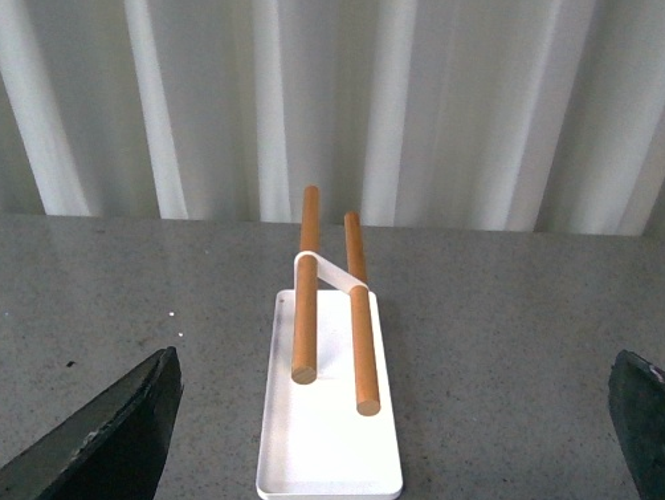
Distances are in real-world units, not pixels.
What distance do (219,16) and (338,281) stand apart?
15.54 inches

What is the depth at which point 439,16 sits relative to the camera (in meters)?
0.595

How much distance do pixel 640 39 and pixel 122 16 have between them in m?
0.611

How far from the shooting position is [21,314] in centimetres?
54.8

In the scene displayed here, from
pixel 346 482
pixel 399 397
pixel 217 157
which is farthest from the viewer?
pixel 217 157

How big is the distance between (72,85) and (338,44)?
1.088ft

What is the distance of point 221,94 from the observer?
2.223ft

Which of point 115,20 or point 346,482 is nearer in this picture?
point 346,482

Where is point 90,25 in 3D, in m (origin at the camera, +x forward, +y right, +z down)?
(0.640, -0.290, -0.269)

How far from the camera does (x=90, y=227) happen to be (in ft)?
2.367

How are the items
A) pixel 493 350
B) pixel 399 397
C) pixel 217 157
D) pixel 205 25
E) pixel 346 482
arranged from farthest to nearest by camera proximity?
pixel 217 157, pixel 205 25, pixel 493 350, pixel 399 397, pixel 346 482

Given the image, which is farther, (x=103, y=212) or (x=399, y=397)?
(x=103, y=212)

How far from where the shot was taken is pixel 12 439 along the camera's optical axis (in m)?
0.410

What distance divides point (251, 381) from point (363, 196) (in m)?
0.344

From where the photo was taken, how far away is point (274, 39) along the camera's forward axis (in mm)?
598

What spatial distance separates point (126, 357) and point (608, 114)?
2.104 ft

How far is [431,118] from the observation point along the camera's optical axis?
0.663m

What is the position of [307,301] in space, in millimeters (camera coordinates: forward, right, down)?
(353, -16, 34)

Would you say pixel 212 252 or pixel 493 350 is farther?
pixel 212 252

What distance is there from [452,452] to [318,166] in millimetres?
411

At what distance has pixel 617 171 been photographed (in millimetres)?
691

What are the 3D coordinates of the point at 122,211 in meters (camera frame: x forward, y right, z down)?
(0.777, -0.307, -0.056)

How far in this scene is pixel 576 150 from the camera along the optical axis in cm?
71.4
